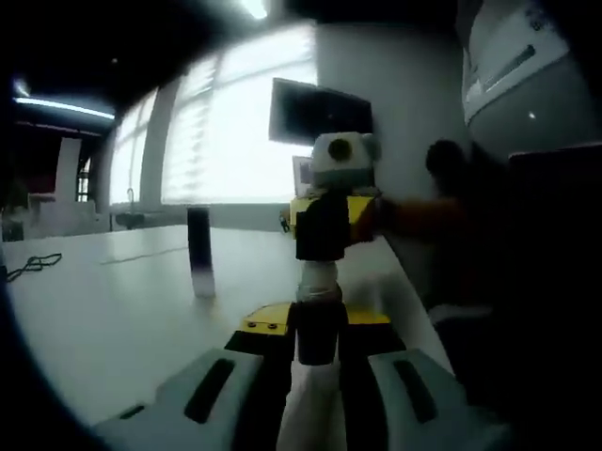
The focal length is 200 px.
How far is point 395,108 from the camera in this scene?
3.650 ft

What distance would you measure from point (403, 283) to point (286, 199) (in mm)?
1167

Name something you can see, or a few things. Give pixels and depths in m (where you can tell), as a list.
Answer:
- dark cylindrical cosmetic bottle (318, 329): 0.101 m
- black round cap (322, 228): 0.108 m
- white table (113, 301)

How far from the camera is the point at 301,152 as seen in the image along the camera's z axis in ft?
4.469

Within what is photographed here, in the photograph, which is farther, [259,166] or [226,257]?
[259,166]

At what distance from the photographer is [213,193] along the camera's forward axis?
159.7cm

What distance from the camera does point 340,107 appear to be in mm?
1002

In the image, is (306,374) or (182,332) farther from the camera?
(182,332)

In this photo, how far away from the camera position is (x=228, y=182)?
1.548m

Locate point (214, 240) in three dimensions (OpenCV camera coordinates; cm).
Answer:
(-35.2, 8.6, 70.3)

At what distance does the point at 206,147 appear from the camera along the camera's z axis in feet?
5.345

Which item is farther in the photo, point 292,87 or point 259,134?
point 259,134

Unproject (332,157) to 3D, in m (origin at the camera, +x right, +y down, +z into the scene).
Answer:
(0.029, -0.070, 0.224)

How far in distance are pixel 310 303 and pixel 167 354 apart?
5.71 inches

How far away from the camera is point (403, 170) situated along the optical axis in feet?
3.655

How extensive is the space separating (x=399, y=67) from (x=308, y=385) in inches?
68.45

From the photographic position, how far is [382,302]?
239 millimetres

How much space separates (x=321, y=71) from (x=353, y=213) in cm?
162.8
